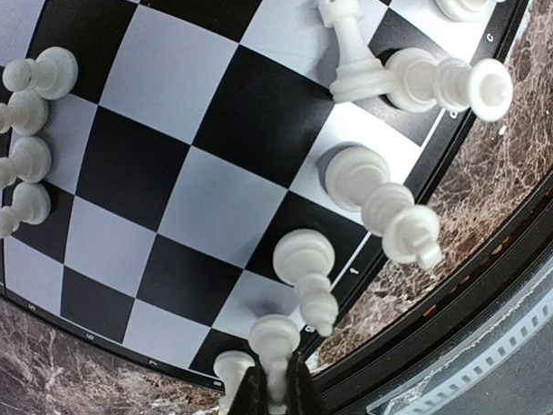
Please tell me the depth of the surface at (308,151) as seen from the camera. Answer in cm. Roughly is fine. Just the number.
9
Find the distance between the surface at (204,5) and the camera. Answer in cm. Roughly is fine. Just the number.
7
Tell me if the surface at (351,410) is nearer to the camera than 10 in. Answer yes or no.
yes
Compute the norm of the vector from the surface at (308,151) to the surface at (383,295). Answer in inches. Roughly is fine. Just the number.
3
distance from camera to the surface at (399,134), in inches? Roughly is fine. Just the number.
4
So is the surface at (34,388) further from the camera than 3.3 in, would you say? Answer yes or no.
yes
